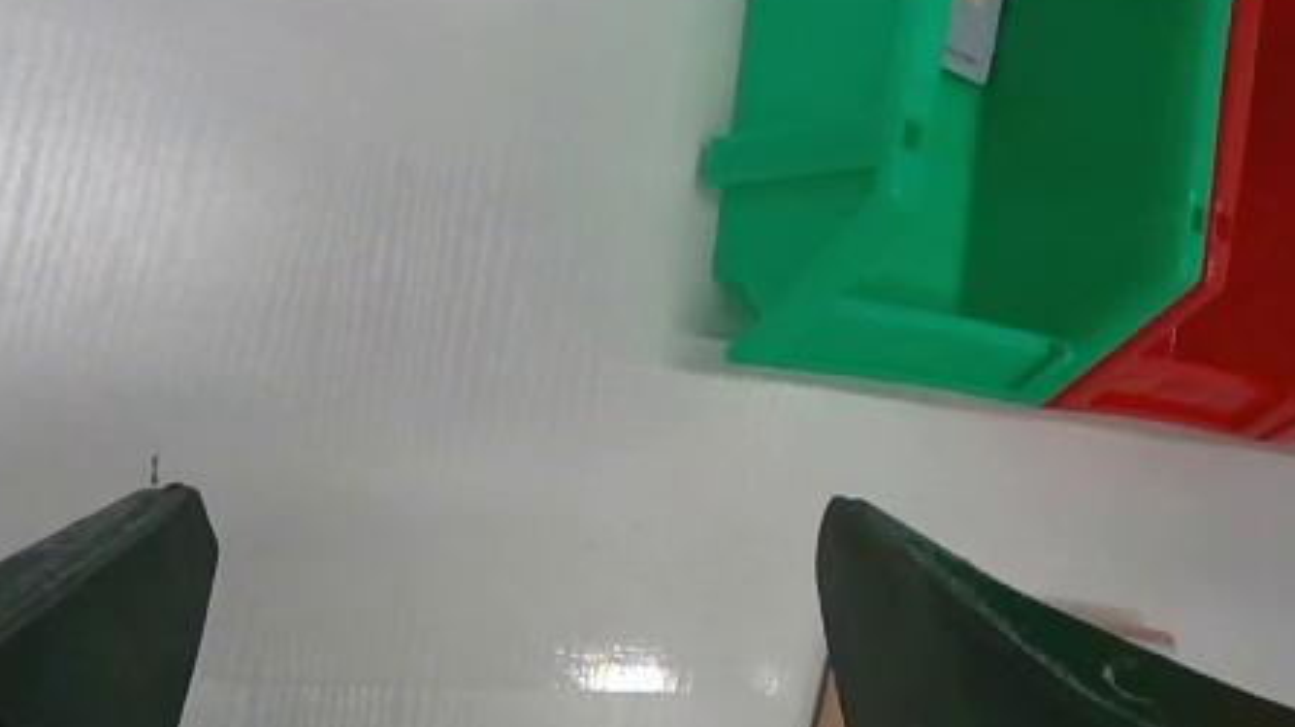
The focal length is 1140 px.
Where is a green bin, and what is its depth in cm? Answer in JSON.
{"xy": [1019, 242], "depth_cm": 36.0}
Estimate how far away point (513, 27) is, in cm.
29.8
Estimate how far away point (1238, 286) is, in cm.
41.9
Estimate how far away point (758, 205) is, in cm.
31.3
